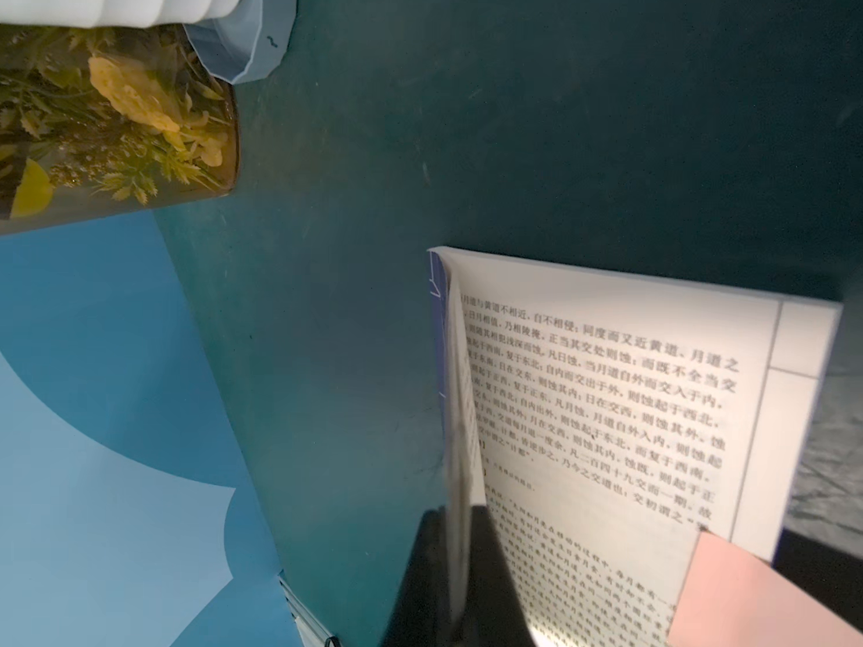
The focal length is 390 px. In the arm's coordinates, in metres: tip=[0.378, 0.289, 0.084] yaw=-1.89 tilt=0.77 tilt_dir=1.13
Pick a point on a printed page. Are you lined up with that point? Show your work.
Printed page: pixel (607, 407)
Going straight down, the gripper lands at: (585, 422)
Offset right in the image ~ 0.006 m
Offset up in the image ~ 0.009 m
Image right, in the arm's axes = (cos(yaw), sin(yaw)) = (cos(-1.89), sin(-1.89)) = (-0.314, -0.949)
Image up, in the arm's axes = (-sin(yaw), cos(yaw)) = (0.949, -0.314)
Move = offset right * image right + offset up * image up = 0.006 * (-0.314, -0.949) + 0.009 * (0.949, -0.314) = (0.007, -0.009) m
New position = tip + move = (0.378, 0.289) + (0.007, -0.009) = (0.385, 0.280) m
Length of the move = sqrt(0.007**2 + (-0.009)**2) = 0.011 m
Lined up (within 0.02 m)? 0.011 < 0.02, so yes
